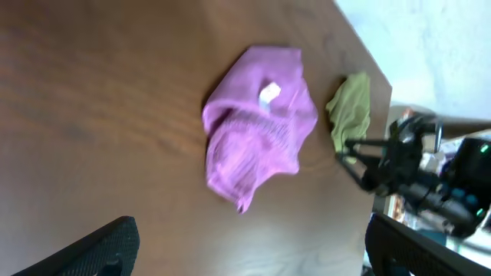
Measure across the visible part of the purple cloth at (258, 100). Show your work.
Actual size ~ 19.4 cm
Endpoints: (255, 47), (264, 181)
Size in the image = sqrt((264 - 255)**2 + (181 - 47)**2) = 134 px
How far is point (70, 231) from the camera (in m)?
0.20
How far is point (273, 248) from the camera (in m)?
0.43
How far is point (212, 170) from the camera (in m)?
0.30
